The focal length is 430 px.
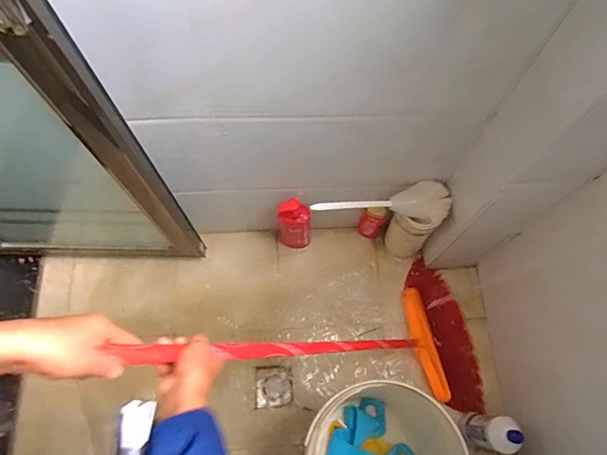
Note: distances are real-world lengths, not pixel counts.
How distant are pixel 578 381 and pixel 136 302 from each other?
1.13 m

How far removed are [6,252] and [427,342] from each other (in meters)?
1.21

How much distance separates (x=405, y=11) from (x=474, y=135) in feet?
1.16

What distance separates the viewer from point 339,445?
1.08 meters

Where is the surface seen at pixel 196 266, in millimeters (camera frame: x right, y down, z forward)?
(-314, 115, 1264)

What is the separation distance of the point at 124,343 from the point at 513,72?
686mm

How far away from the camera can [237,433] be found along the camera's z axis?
1.11 m

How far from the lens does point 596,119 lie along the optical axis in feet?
1.89

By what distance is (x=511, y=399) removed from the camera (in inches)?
42.41

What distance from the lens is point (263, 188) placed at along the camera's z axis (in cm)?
105.0

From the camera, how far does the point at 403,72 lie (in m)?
0.68

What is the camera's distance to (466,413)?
1.11 metres

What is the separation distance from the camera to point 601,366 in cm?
91.9

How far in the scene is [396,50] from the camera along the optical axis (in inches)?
25.21

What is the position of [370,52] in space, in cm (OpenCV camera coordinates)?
(10.2, -26.5, 64.2)

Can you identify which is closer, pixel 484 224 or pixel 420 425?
pixel 484 224

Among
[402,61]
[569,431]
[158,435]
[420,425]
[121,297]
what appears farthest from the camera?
[121,297]

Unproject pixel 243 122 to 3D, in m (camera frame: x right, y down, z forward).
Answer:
(-0.109, -0.194, 0.787)

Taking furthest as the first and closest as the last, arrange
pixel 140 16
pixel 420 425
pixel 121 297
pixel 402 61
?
pixel 121 297
pixel 420 425
pixel 402 61
pixel 140 16

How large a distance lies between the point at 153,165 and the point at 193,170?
0.08 metres

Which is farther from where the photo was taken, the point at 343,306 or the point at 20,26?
the point at 343,306

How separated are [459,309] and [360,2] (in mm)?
914

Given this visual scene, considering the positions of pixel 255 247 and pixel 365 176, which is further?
pixel 255 247
